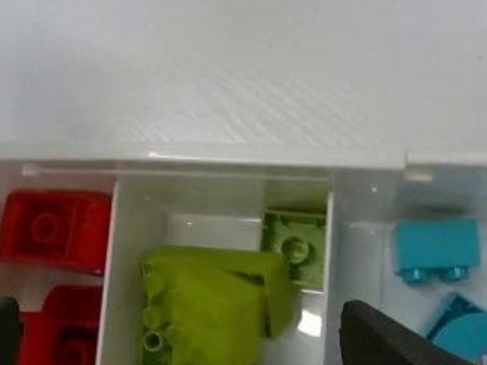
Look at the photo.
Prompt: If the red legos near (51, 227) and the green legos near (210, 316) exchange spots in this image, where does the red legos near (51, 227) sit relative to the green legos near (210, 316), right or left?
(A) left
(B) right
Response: (B)

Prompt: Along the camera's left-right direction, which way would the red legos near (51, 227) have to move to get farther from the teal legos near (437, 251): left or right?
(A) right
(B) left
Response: (B)

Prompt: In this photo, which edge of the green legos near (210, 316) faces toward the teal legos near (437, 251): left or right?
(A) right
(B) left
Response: (A)

